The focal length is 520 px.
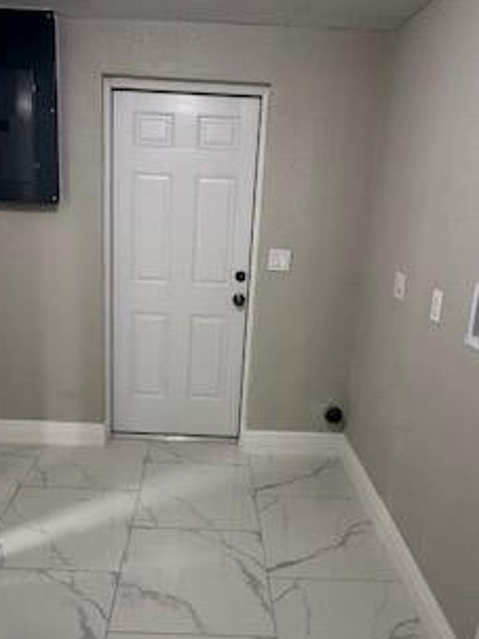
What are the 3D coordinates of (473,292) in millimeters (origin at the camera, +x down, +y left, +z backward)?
(-86, -751, -1744)

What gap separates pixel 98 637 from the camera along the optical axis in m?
1.73

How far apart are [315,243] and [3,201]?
170cm

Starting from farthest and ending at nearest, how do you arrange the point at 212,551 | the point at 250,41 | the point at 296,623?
the point at 250,41 → the point at 212,551 → the point at 296,623

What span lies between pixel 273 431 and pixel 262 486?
42 cm

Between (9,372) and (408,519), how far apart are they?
2262 millimetres

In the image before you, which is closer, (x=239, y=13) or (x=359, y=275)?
(x=239, y=13)

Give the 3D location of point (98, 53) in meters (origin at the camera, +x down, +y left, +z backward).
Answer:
(-1.34, 0.73, -2.62)

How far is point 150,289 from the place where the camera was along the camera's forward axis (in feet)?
9.86

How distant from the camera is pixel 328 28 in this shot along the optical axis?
2681 mm

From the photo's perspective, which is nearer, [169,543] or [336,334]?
[169,543]

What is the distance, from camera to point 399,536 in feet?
7.36

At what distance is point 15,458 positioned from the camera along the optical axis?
9.47 feet

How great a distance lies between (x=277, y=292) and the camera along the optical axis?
9.73ft

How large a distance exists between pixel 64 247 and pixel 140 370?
848 millimetres

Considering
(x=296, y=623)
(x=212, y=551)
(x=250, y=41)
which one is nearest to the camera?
(x=296, y=623)

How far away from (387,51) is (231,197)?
106 centimetres

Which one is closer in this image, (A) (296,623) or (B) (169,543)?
(A) (296,623)

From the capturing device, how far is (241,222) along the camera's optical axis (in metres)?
2.94

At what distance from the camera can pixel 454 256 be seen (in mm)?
1896

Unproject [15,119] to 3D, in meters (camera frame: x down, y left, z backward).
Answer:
(-1.02, 1.15, -2.61)

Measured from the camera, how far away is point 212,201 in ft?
9.55

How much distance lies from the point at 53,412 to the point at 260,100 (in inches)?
83.9
